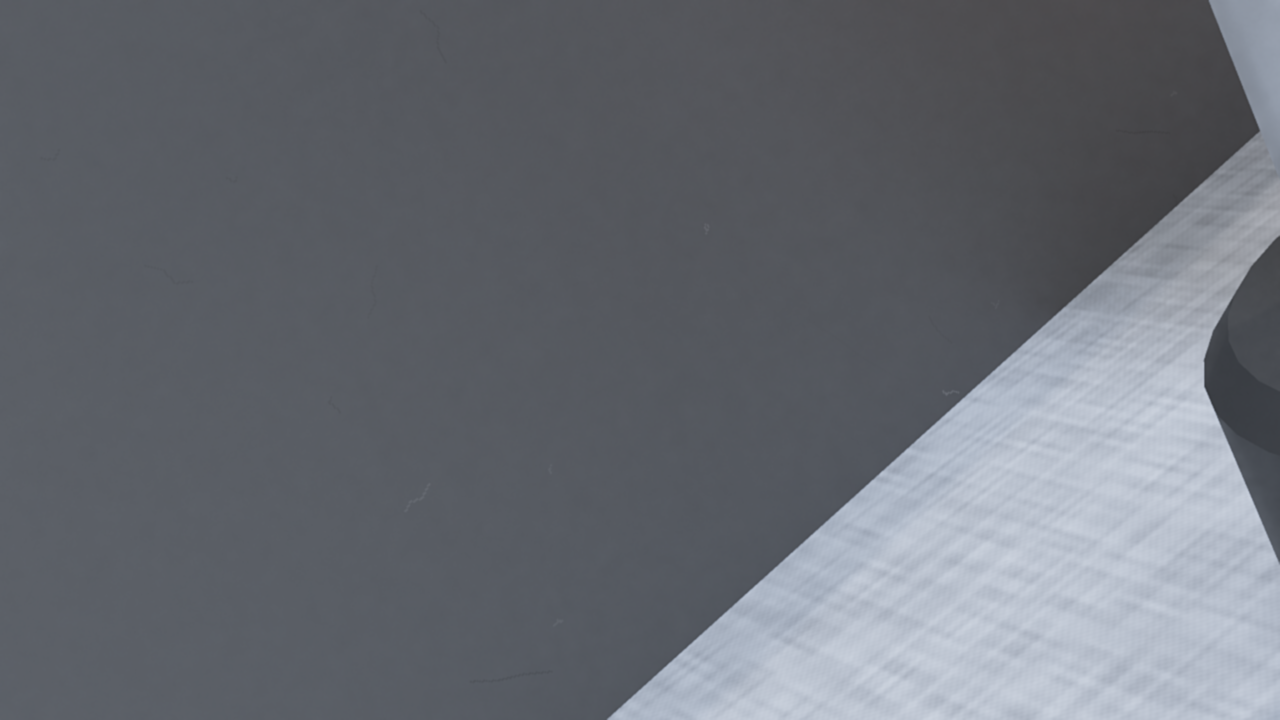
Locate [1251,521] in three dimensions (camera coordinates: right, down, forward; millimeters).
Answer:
(72, 19, 256)

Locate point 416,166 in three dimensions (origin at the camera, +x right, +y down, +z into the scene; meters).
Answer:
(-0.027, -0.024, 0.267)

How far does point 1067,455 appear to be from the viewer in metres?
0.29

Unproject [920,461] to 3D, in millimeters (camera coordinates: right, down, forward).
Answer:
(40, 14, 309)

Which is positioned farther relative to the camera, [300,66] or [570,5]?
[570,5]

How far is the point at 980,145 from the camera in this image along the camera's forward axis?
1.051 ft

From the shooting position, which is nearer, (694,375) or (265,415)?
(265,415)

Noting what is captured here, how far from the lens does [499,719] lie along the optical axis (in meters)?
0.28

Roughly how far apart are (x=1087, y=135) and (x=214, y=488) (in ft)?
0.50

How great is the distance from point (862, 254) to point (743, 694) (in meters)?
0.07

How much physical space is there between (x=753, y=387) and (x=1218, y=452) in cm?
6.3

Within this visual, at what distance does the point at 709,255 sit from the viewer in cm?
29.3

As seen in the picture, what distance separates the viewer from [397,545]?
0.27m

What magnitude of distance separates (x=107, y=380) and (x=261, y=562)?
0.095 feet

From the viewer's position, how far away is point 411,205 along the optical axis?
266 mm

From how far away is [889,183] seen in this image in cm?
31.0

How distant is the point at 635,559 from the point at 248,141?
0.251 ft

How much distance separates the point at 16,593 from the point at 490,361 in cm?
6.5

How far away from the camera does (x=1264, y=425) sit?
0.21 metres

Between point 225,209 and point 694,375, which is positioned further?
point 694,375

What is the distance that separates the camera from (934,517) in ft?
0.96
